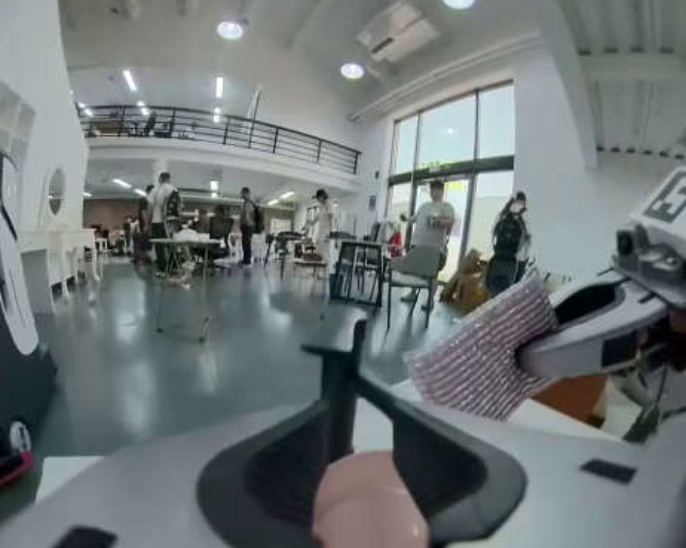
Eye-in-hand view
How far is pixel (174, 189) from me, looking through this camera? A rough figure will do.
About 2.9 metres.
Depth check: which is nearer the camera, pixel (515, 173) or the scrubber @ (480, 354)?
That would be the scrubber @ (480, 354).
So how far away from us is pixel (538, 156) in this picture? A rough figure will do.
It's about 2.5 metres away.
i need the depth for pixel (294, 349)
A rough figure will do.
Approximately 1.4 metres.
